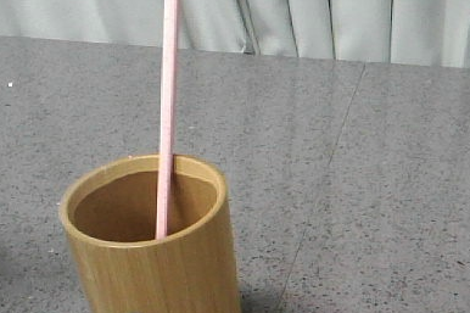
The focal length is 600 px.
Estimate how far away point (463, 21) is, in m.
0.713
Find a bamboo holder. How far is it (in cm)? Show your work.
Position in the image: (174, 279)
Endpoints: (91, 308), (234, 261)
Size in pixels = sqrt((234 - 91)**2 + (308 - 261)**2) = 151 px
Actual size ~ 7.5 cm
Distance from the camera = focal length * actual size / size in pixels = 600 * 7.5 / 151 = 29.8 cm
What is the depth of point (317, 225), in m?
0.489
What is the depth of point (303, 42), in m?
0.761
